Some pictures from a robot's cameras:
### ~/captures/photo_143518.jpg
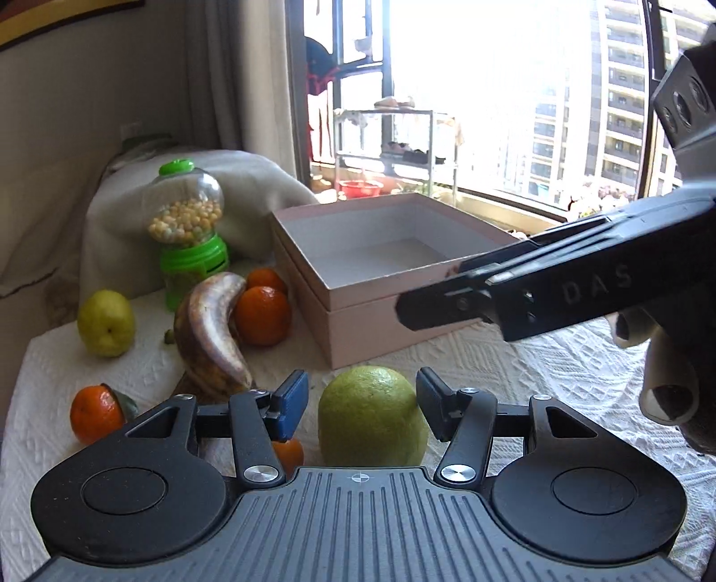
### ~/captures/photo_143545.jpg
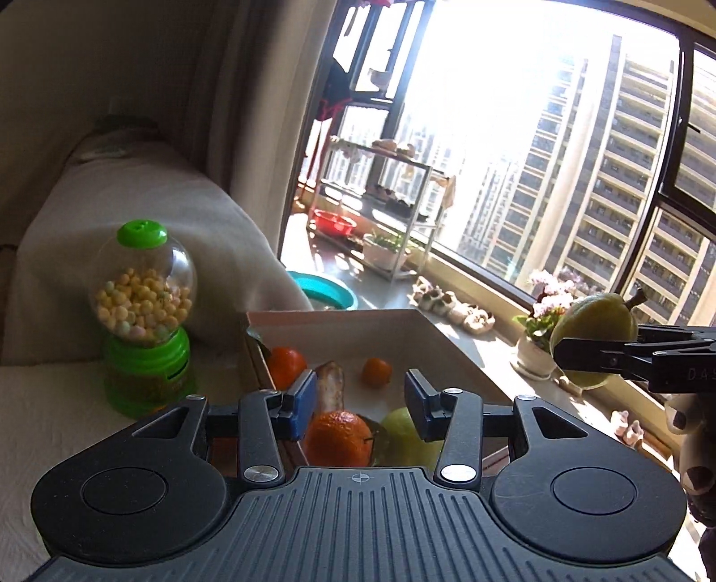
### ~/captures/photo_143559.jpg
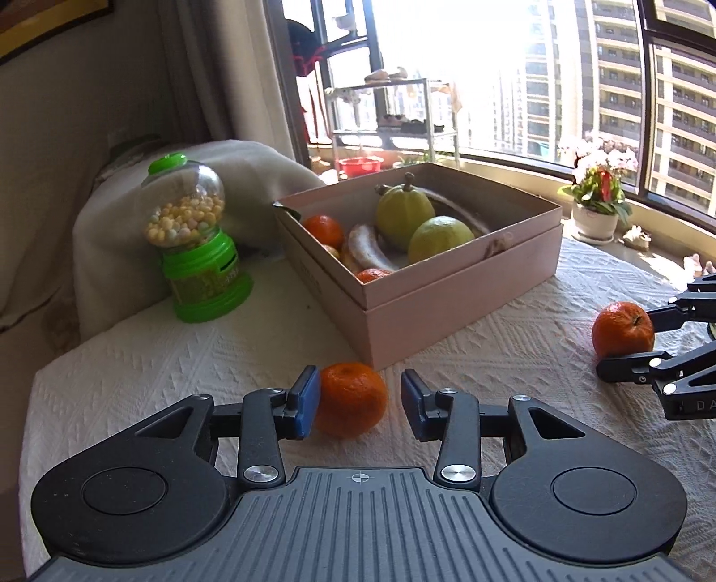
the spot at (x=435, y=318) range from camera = 21.3 centimeters
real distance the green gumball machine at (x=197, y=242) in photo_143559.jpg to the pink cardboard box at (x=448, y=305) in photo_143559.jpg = 21.2 centimeters
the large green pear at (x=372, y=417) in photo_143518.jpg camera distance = 11.4 centimeters
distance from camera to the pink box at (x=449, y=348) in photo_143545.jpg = 33.2 centimeters
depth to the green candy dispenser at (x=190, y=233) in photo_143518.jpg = 28.1 centimeters
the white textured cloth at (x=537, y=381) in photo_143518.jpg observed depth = 22.1 centimeters
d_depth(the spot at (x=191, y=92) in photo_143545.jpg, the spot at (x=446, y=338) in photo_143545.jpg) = 19.2 centimeters
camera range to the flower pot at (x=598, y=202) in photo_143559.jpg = 125.5 centimeters
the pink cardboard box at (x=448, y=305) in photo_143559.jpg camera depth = 21.3 centimeters
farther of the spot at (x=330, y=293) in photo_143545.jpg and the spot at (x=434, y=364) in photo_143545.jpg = the spot at (x=330, y=293) in photo_143545.jpg
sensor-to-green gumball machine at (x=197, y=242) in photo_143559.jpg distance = 26.6 centimeters
